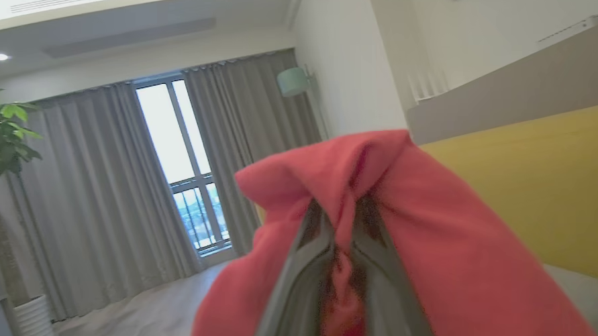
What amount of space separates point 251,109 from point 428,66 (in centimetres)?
216.4

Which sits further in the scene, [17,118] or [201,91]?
[201,91]

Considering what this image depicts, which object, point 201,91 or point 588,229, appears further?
point 201,91

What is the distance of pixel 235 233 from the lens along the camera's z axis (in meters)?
3.521

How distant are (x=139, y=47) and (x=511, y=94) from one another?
3.431m

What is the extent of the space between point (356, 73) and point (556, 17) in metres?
1.360

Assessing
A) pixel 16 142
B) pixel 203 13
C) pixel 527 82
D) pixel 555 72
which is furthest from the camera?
pixel 203 13

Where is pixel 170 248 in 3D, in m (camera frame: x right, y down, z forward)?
(-1.272, 0.807, 3.425)

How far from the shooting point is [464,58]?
1.642 metres

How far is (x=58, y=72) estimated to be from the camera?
10.889 feet

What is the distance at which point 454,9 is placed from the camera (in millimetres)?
1616

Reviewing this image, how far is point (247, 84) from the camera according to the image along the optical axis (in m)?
3.663

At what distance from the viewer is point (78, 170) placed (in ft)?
10.992

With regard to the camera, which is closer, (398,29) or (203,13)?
(398,29)

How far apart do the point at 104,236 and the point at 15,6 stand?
2019 millimetres

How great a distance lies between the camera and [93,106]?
3.428 m

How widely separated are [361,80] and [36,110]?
306.2 cm

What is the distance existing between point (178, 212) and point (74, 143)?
45.44 inches

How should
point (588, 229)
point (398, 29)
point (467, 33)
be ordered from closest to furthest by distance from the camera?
point (588, 229) → point (467, 33) → point (398, 29)

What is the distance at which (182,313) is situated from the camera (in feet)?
7.667

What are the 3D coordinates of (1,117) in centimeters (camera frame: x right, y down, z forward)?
(-220.1, -37.9, 262.5)

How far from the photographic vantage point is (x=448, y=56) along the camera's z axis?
1751 mm

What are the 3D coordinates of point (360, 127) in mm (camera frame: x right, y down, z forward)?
(481, -320, 2535)
